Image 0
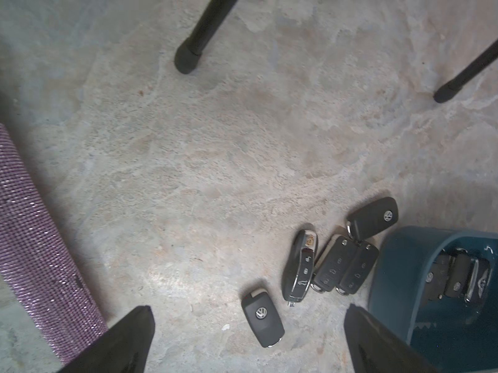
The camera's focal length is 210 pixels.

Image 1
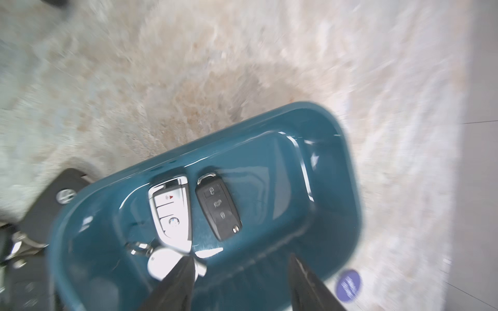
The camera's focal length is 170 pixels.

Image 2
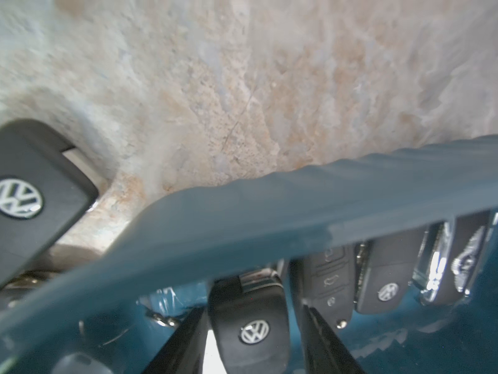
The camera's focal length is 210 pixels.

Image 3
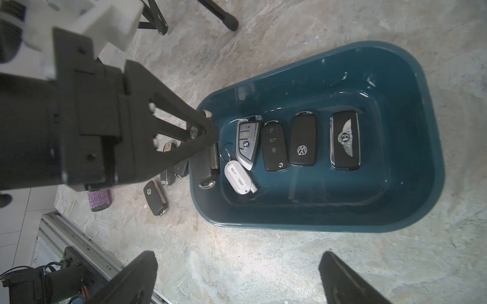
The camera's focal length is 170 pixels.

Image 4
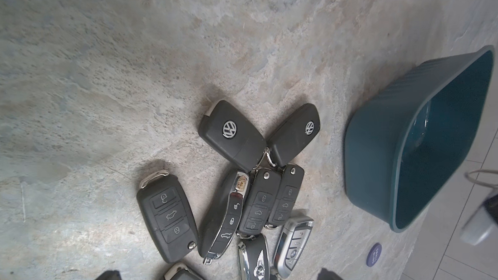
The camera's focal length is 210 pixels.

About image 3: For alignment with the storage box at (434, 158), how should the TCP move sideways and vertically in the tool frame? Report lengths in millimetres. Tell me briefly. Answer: Adjust 150 millimetres right and 30 millimetres up.
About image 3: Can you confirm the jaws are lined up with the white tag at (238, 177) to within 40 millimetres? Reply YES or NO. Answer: NO
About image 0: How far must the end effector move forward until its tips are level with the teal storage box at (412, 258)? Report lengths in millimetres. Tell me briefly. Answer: Around 110 millimetres to go.
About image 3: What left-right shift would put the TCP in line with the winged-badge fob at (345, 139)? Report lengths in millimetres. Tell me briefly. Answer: About 124 millimetres right.
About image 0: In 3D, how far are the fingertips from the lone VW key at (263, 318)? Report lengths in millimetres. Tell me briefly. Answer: It measures 148 millimetres.
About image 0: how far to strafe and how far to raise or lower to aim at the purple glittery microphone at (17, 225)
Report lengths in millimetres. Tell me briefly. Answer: 162 millimetres left and 5 millimetres up should do it.
